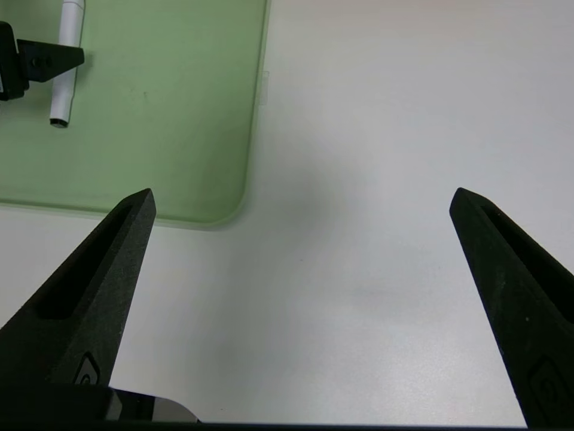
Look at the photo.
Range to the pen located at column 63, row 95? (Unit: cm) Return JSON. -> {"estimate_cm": 34.6}
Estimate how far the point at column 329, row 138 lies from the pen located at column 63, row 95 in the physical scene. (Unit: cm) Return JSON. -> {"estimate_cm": 24.6}
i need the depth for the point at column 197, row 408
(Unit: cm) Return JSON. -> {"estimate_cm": 30.6}
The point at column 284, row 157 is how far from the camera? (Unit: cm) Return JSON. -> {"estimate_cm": 32.5}
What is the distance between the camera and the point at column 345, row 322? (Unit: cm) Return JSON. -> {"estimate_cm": 30.2}
